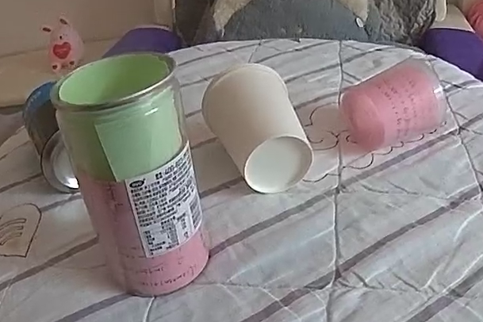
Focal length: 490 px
Which is nearer to bumping into the bottom border of the picture: the white paper cup located at <246, 108> or the grey plush toy?
Answer: the white paper cup
Suppose the pink cup located at <396, 105> gets flicked horizontally so it leaves the picture as soon as possible. Does it go right or left?
Answer: right
If a scanner swept across the photo starting from its left edge, which would it reach first, the white paper cup located at <246, 108> or the pink cup located at <396, 105>?
Answer: the white paper cup
Suppose someone stood far beyond both objects, looking straight back toward the camera. Which would be farther from them, the grey plush toy or the white paper cup located at <246, 108>?
Answer: the white paper cup
